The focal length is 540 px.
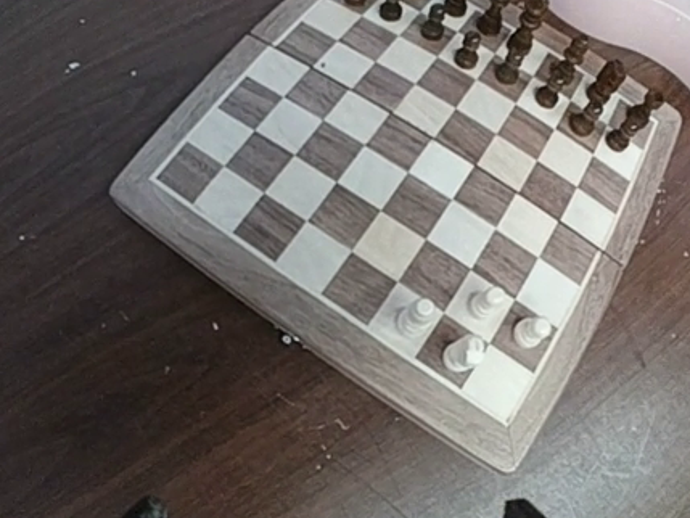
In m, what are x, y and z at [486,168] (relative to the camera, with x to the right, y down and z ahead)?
(0.086, -0.055, 0.320)

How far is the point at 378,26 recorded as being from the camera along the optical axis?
0.351 meters

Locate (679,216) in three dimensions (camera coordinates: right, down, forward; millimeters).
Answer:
(244, -30, 344)

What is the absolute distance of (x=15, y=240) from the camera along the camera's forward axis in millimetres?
322

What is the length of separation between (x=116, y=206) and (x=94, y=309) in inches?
2.73

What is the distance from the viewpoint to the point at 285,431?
0.965ft

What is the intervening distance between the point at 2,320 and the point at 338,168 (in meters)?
0.240

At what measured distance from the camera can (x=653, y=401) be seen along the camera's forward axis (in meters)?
0.304

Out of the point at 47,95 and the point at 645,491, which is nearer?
the point at 645,491

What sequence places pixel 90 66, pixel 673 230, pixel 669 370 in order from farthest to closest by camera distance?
pixel 90 66
pixel 673 230
pixel 669 370

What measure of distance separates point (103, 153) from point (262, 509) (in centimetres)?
25.2

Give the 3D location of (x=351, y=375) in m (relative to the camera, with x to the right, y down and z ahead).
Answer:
(0.004, 0.062, 0.286)

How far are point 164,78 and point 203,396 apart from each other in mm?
225

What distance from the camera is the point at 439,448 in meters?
0.294

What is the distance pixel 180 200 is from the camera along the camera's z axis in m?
0.308

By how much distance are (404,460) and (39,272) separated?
10.11 inches

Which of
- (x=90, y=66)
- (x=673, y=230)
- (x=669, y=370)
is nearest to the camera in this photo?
(x=669, y=370)

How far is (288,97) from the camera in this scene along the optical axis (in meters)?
0.330

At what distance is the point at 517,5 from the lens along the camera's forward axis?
0.394m

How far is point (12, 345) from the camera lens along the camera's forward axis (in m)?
0.301

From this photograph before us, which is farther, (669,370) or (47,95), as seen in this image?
(47,95)

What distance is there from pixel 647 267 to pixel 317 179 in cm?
22.9

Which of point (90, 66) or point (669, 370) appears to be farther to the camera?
point (90, 66)
